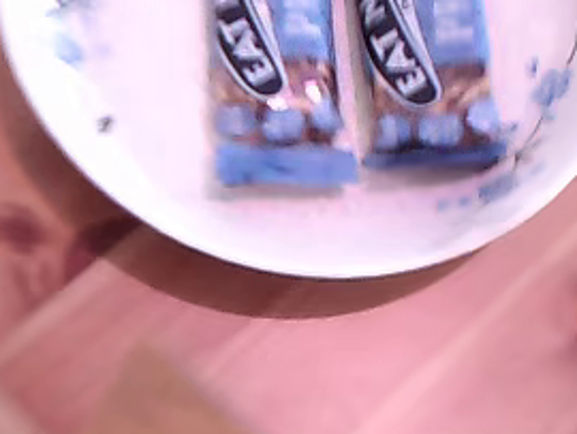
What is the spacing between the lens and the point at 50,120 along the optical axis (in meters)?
0.270

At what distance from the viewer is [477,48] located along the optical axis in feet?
0.965

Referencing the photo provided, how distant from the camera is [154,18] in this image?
12.25 inches

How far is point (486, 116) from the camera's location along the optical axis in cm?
29.0

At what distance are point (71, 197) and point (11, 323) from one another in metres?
0.044

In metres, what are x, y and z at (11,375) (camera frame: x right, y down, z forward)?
(-0.083, 0.048, 0.286)

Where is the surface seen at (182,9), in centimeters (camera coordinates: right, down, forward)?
(-3.4, -6.6, 31.3)

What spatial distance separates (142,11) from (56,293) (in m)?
0.094

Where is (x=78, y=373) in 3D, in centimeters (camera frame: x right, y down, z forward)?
(-6.4, 4.7, 28.8)

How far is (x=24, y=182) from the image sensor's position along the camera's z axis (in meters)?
0.303

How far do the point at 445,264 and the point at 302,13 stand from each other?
90mm

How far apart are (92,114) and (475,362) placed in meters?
0.140

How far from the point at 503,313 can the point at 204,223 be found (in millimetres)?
100

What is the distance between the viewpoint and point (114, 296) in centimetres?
29.6

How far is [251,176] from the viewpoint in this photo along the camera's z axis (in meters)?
0.287

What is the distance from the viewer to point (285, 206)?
0.295 metres

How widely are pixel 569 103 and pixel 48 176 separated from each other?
163 millimetres

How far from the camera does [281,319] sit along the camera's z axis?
298 mm
